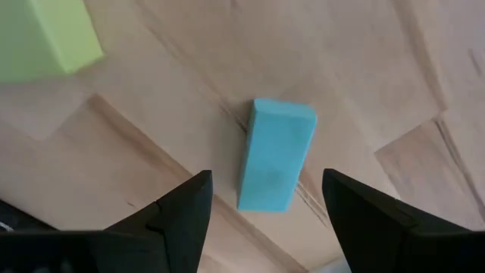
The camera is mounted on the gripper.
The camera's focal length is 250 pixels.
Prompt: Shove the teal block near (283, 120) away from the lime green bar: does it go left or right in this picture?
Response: right

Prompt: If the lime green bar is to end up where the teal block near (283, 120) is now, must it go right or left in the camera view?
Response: right

